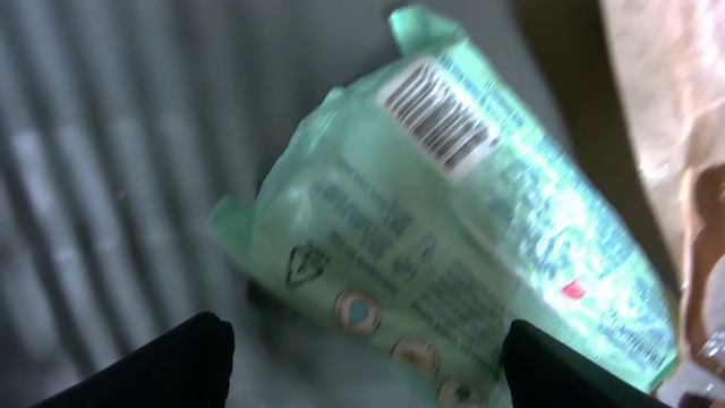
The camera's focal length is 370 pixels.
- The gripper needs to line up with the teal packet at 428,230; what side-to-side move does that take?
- Roughly 1.7cm right for the teal packet at 428,230.
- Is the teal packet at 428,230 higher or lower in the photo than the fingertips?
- In the photo, the teal packet at 428,230 appears higher than the fingertips.
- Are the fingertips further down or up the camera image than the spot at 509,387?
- The fingertips are further up in the camera image.
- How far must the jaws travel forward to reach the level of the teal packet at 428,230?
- Around 0.8cm forward.
